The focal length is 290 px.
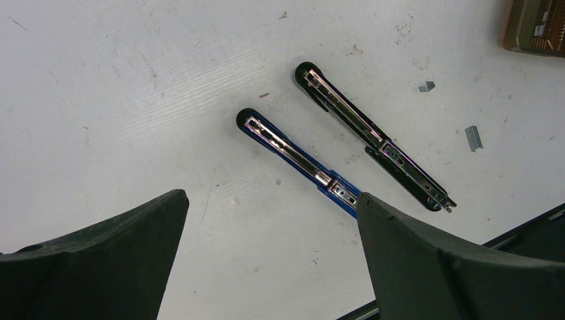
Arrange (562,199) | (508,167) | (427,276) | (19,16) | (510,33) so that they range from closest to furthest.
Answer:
(427,276)
(19,16)
(510,33)
(508,167)
(562,199)

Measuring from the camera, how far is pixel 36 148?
0.316 m

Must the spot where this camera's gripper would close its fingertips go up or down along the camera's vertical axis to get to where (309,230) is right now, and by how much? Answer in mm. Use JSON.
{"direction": "down", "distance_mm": 74}

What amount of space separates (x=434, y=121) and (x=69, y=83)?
1.465 ft

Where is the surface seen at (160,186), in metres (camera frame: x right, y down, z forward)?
(-0.146, 0.027, 0.349)

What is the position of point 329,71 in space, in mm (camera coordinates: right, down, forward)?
(59, -113, 351)

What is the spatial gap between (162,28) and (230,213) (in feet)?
0.748

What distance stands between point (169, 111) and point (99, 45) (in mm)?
97

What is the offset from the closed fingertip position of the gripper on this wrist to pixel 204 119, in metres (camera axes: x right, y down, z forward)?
(-0.085, -0.069, 0.190)

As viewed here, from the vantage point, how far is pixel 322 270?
414 mm

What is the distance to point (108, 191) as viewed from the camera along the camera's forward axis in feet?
1.114

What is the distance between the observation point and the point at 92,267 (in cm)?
7.5

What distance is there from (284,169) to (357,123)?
106 mm

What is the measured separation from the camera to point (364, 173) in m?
0.390

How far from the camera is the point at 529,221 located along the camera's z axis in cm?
45.7

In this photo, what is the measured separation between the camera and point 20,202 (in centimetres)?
32.6

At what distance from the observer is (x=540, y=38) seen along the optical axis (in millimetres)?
342

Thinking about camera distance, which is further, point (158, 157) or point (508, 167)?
point (508, 167)

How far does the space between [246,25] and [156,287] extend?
0.966 feet

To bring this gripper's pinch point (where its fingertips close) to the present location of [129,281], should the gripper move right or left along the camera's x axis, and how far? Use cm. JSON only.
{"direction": "left", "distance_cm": 4.5}

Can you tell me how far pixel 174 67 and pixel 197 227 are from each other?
0.638ft

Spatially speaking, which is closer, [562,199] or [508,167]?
[508,167]

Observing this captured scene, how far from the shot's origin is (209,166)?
35.3cm

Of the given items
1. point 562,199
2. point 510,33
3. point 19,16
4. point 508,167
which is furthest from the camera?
point 562,199

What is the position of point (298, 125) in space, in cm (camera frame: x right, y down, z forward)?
(2.2, -4.7, 36.0)

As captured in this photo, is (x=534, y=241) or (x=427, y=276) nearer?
(x=427, y=276)

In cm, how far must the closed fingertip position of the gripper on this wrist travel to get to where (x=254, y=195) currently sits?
22.5
